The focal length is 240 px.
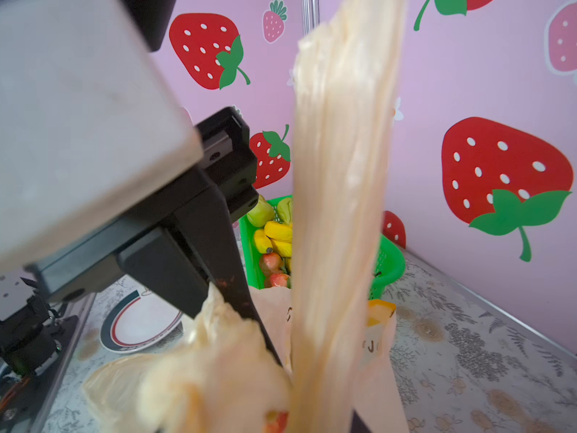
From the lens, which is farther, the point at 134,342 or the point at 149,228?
the point at 134,342

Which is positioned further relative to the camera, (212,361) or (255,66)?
(255,66)

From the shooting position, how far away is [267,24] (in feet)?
2.153

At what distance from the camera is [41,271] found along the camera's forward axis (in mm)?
75

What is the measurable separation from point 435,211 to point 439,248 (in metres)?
0.076

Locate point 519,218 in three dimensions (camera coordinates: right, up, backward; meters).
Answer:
(0.348, -0.001, -0.409)

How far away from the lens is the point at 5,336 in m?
0.340

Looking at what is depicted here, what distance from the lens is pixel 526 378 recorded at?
13.95 inches

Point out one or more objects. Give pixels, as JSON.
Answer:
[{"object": "long handle strip", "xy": [340, 188]}]

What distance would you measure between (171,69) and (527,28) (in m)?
0.674

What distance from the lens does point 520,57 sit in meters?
0.357

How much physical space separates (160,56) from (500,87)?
0.691 meters

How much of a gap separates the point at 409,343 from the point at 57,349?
24.97 inches

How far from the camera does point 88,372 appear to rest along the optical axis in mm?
395

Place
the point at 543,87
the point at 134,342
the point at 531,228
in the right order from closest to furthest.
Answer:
the point at 543,87 → the point at 531,228 → the point at 134,342

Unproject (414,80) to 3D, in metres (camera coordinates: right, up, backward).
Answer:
(0.243, 0.250, -0.497)

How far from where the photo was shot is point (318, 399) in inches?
2.68

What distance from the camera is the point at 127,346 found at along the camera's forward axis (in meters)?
0.423
